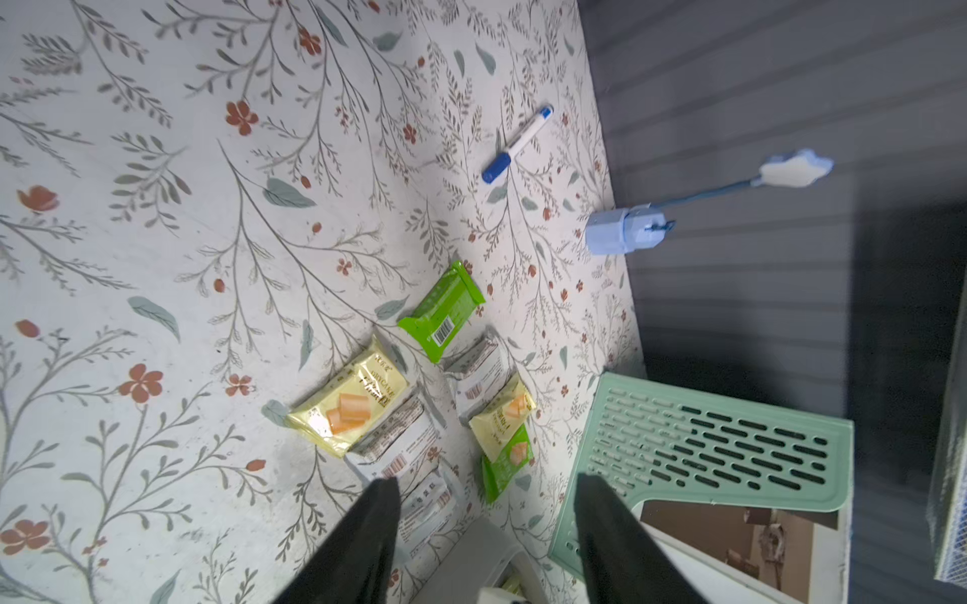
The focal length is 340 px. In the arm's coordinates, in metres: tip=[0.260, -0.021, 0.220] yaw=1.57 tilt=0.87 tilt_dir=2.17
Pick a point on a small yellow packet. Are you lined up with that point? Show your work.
Small yellow packet: at (340, 411)
Spot straight below the gripper: (282, 372)
Error right in the image ≈ 0.033 m
Error up in the image ≈ -0.030 m
Image right, in the arm's axes = (cos(yaw), sin(yaw)) = (cos(1.57), sin(1.57)) = (0.001, 1.000)
Image up, in the arm's axes = (-sin(yaw), cos(yaw)) = (-1.000, 0.001)
Move = error right * image right + error up * image up = 0.033 * (0.001, 1.000) + (-0.030) * (-1.000, 0.001) = (0.030, 0.033) m
New position = tip + move = (0.260, -0.021) + (0.030, 0.033) = (0.290, 0.012) m
Distance to move = sqrt(0.030^2 + 0.033^2) = 0.045 m
Lined up (within 0.02 m)? 0.045 >= 0.02, so no
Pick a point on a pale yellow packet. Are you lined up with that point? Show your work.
Pale yellow packet: at (495, 424)
Spot straight below the gripper: (282, 372)
Error right in the image ≈ 0.193 m
Error up in the image ≈ -0.078 m
Image right, in the arm's axes = (cos(yaw), sin(yaw)) = (cos(1.57), sin(1.57)) = (0.001, 1.000)
Image up, in the arm's axes = (-sin(yaw), cos(yaw)) = (-1.000, 0.001)
Move = error right * image right + error up * image up = 0.193 * (0.001, 1.000) + (-0.078) * (-1.000, 0.001) = (0.078, 0.193) m
New position = tip + move = (0.260, -0.021) + (0.078, 0.193) = (0.338, 0.172) m
Distance to move = sqrt(0.078^2 + 0.193^2) = 0.208 m
Lined up (within 0.02 m)? 0.208 >= 0.02, so no
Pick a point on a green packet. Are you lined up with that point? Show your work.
Green packet: at (455, 296)
Spot straight below the gripper: (282, 372)
Error right in the image ≈ 0.142 m
Error up in the image ≈ 0.050 m
Image right, in the arm's axes = (cos(yaw), sin(yaw)) = (cos(1.57), sin(1.57)) = (0.001, 1.000)
Image up, in the arm's axes = (-sin(yaw), cos(yaw)) = (-1.000, 0.001)
Move = error right * image right + error up * image up = 0.142 * (0.001, 1.000) + 0.050 * (-1.000, 0.001) = (-0.050, 0.142) m
New position = tip + move = (0.260, -0.021) + (-0.050, 0.142) = (0.210, 0.121) m
Distance to move = sqrt((-0.050)^2 + 0.142^2) = 0.151 m
Lined up (within 0.02 m)? 0.151 >= 0.02, so no
